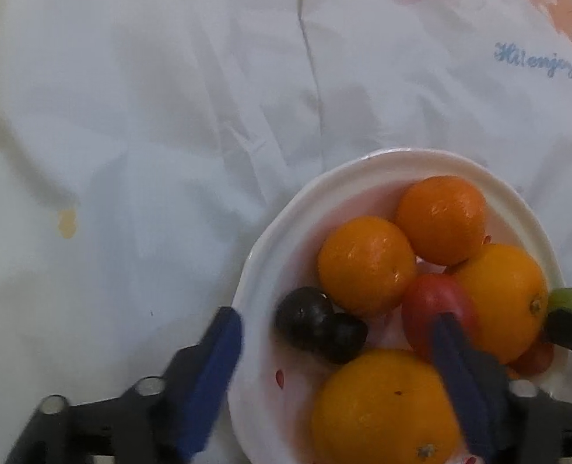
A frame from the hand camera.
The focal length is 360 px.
Question: Which lies at the greater depth: the surface at 300,319 or the surface at 492,127?
(a) the surface at 300,319
(b) the surface at 492,127
Answer: (b) the surface at 492,127

Question: Which of the surface at 379,107 and the surface at 61,84 is the camera farther from?
(a) the surface at 61,84
(b) the surface at 379,107
Answer: (b) the surface at 379,107

Question: I'd like the distance from the camera to the surface at 266,271.
(a) 95 millimetres
(b) 141 millimetres
Answer: (b) 141 millimetres

Question: what's the real distance the surface at 277,7 to the surface at 130,212
(a) 327 millimetres
(b) 89 millimetres
(c) 137 millimetres
(d) 212 millimetres
Answer: (c) 137 millimetres

Question: Range to the surface at 130,212?
(a) 201 millimetres
(b) 139 millimetres
Answer: (b) 139 millimetres

Question: What distance is the surface at 277,7 from the camera at?
(a) 38 millimetres
(b) 379 millimetres
(c) 177 millimetres
(d) 82 millimetres
Answer: (c) 177 millimetres

Question: distance the surface at 300,319 and the surface at 266,271
(a) 3 millimetres
(b) 24 millimetres
(c) 11 millimetres
(d) 5 millimetres
Answer: (b) 24 millimetres

